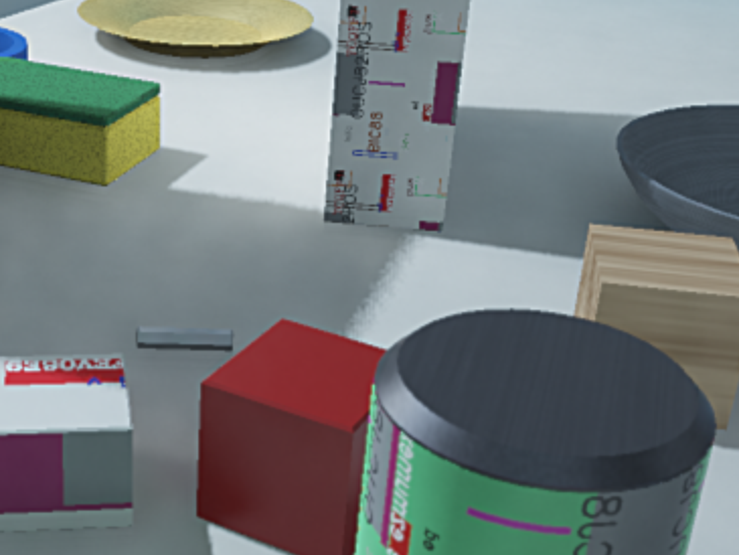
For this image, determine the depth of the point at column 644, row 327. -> 47.9cm
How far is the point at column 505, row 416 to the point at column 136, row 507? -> 20.0cm
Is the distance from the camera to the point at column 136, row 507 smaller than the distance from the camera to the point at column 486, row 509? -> nope
